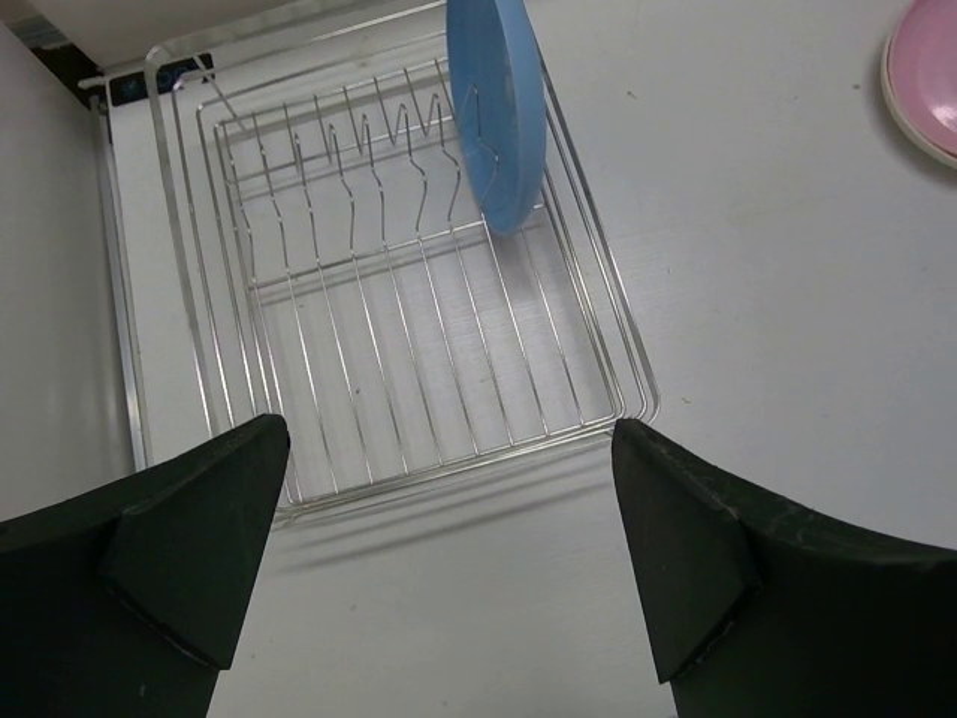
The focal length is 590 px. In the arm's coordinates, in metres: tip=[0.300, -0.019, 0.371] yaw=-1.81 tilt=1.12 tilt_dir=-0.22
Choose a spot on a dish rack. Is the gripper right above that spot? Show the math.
Dish rack: at (423, 347)
Where the gripper would land: (486, 481)
Offset right in the picture ~ -0.055 m
Offset up in the picture ~ 0.116 m
Picture right, in the arm's axes = (cos(yaw), sin(yaw)) = (cos(-1.81), sin(-1.81)) = (-0.237, -0.972)
Picture up, in the arm's axes = (-sin(yaw), cos(yaw)) = (0.972, -0.237)
Move = offset right * picture right + offset up * picture up = -0.055 * (-0.237, -0.972) + 0.116 * (0.972, -0.237) = (0.126, 0.026) m
New position = tip + move = (0.300, -0.019) + (0.126, 0.026) = (0.426, 0.007) m
Distance to move = sqrt(0.126**2 + 0.026**2) = 0.129 m
Lined up (within 0.02 m)? 0.129 >= 0.02, so no
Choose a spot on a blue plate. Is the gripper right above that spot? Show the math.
Blue plate: at (497, 180)
Where the gripper would land: (486, 481)
Offset right in the picture ~ 0.013 m
Offset up in the picture ~ 0.231 m
Picture right, in the arm's axes = (cos(yaw), sin(yaw)) = (cos(-1.81), sin(-1.81)) = (-0.237, -0.972)
Picture up, in the arm's axes = (-sin(yaw), cos(yaw)) = (0.972, -0.237)
Move = offset right * picture right + offset up * picture up = 0.013 * (-0.237, -0.972) + 0.231 * (0.972, -0.237) = (0.221, -0.067) m
New position = tip + move = (0.300, -0.019) + (0.221, -0.067) = (0.521, -0.086) m
Distance to move = sqrt(0.221**2 + (-0.067)**2) = 0.231 m
Lined up (within 0.02 m)? 0.231 >= 0.02, so no
